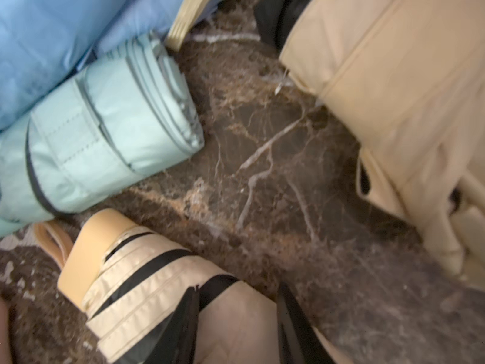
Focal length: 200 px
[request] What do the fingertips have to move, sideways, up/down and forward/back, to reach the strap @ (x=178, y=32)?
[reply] left: 32 millimeters, then up: 107 millimeters, then forward: 74 millimeters
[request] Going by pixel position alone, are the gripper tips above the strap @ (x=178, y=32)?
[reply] no
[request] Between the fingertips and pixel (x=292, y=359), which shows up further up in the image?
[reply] the fingertips
